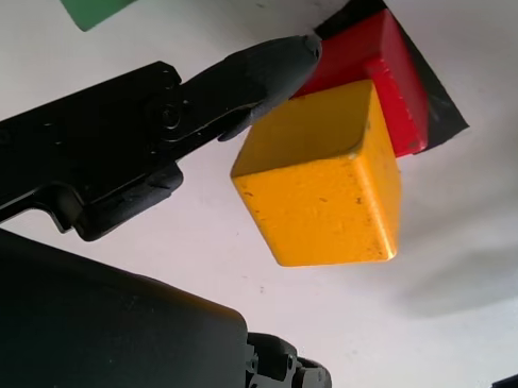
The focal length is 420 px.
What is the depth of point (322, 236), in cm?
14.8
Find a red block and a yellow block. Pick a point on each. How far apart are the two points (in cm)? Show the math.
Red block: at (369, 51), depth ≈ 15.5 cm
Yellow block: at (315, 173), depth ≈ 13.2 cm
Difference in the image plane ≈ 5.4 cm
Depth difference = 15.5 - 13.2 = 2.3 cm
Distance = √(difference in the image plane² + depth difference²) = √(5.4² + 2.3²) = 5.9 cm
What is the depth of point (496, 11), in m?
0.167
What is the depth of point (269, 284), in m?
0.340
